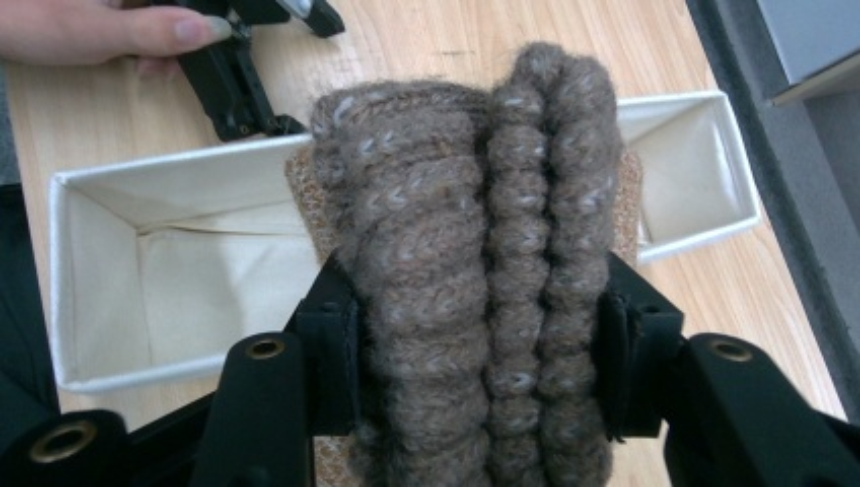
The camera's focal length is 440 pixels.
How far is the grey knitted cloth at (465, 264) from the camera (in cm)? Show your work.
True span ≈ 4.9 cm
Endpoints: (343, 264), (605, 264)
Apparent span = 605 − 343 = 262 px
Distance = focal length × true span / apparent span = 440 × 4.9 / 262 = 8.2 cm
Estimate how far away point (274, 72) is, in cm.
33.6
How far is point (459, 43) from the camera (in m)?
0.380
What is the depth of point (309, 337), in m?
0.073
